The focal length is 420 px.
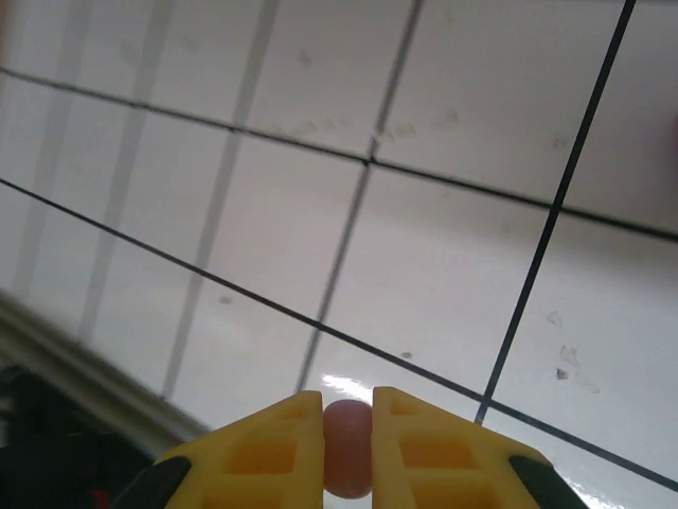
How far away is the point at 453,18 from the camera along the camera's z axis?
0.219 metres

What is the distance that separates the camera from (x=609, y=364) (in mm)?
186

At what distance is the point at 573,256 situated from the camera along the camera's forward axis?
193 mm

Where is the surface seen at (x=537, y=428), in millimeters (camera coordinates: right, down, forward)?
(95, 81, 198)

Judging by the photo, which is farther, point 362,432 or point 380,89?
point 380,89

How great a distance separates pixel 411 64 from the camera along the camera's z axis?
0.228 metres

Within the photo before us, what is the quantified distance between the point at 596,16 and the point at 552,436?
196mm

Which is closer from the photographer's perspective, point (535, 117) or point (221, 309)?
point (535, 117)

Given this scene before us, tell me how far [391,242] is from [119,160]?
0.235 meters

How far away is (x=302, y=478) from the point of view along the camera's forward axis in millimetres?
58

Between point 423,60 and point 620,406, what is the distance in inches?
7.66

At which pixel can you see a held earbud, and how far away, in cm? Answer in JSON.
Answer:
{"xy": [349, 451], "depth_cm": 8.6}

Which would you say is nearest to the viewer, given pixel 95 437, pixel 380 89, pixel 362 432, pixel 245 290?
pixel 362 432

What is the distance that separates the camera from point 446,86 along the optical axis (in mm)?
220

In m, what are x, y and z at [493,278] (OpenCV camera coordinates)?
(0.077, 0.010, 0.208)

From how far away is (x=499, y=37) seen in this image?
209 millimetres

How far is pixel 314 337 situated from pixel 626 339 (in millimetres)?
158

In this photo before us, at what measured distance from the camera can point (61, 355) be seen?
0.350m
